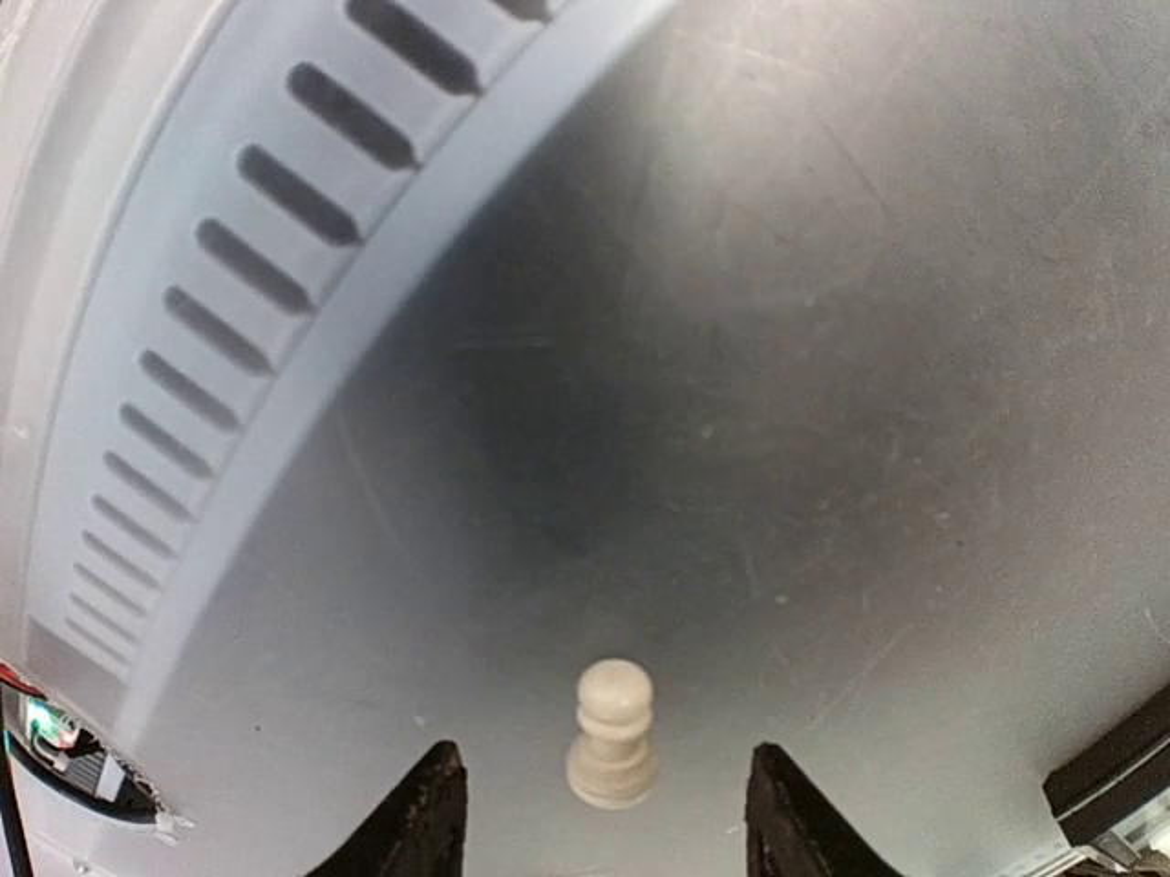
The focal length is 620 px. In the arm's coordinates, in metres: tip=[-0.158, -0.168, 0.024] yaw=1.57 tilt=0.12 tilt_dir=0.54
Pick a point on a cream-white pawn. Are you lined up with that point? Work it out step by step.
Cream-white pawn: pixel (611, 757)
Where the gripper would land: (604, 718)
Error right in the image ≈ 0.002 m
Error up in the image ≈ -0.014 m
Image right, in the arm's axes = (cos(yaw), sin(yaw)) = (cos(1.57), sin(1.57)) = (0.001, 1.000)
Image up, in the arm's axes = (-sin(yaw), cos(yaw)) = (-1.000, 0.001)
Move = error right × image right + error up × image up = 0.002 × (0.001, 1.000) + (-0.014) × (-1.000, 0.001) = (0.014, 0.002) m
Goal = tip + move = (-0.158, -0.168) + (0.014, 0.002) = (-0.144, -0.166) m
Distance to move = √(0.014² + 0.002²) = 0.014 m
Lined up (within 0.02 m)? 0.014 < 0.02, so yes
